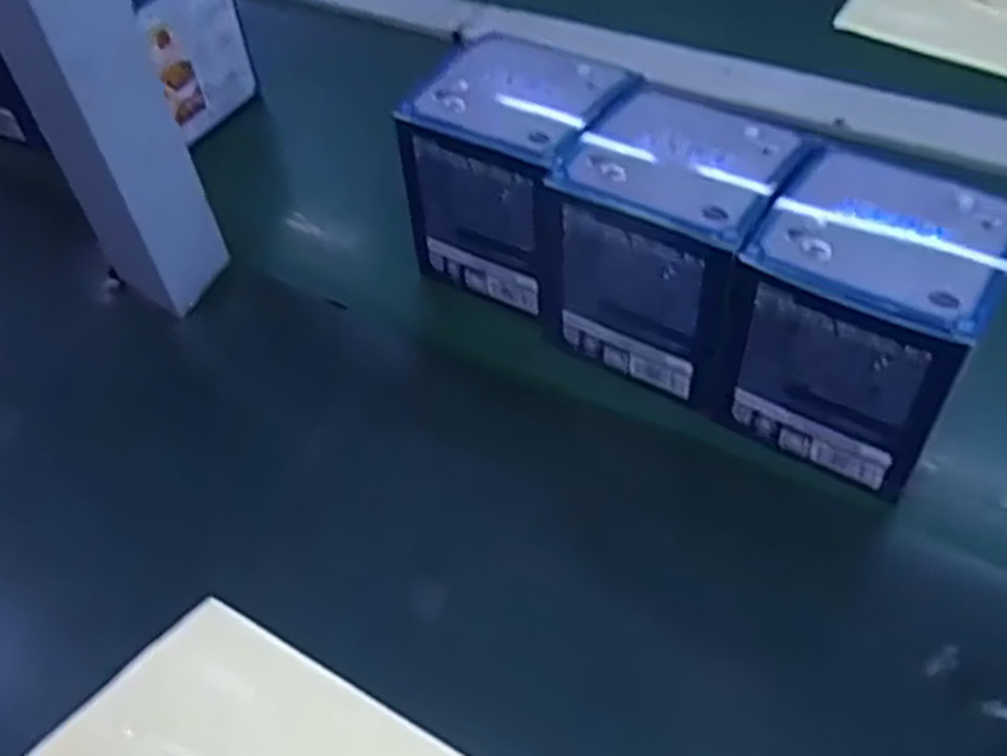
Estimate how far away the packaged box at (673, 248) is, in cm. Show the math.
Endpoints: (704, 105), (601, 365)
Real size ≈ 11.9 cm
Apparent size = √((704 - 601)² + (365 - 105)²) = 280 px
Focal length ≈ 920 px
Distance = focal length × real size / apparent size = 920 × 11.9 / 280 = 39.1 cm
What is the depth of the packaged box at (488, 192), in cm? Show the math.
Endpoints: (538, 44), (438, 279)
Real size ≈ 11.9 cm
Apparent size = √((538 - 438)² + (279 - 44)²) = 255 px
Distance = focal length × real size / apparent size = 920 × 11.9 / 255 = 42.9 cm
